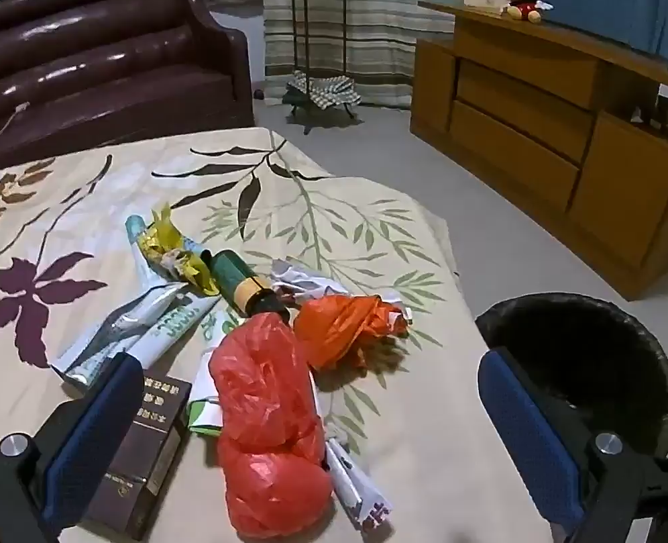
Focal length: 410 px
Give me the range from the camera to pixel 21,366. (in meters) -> 0.212 meters.
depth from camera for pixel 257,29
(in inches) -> 84.3 inches.
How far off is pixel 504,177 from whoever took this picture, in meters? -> 1.491 meters.
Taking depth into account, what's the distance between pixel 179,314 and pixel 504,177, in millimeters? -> 1513 millimeters.
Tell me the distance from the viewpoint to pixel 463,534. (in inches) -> 6.2 inches.
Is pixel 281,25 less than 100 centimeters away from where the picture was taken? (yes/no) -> No.
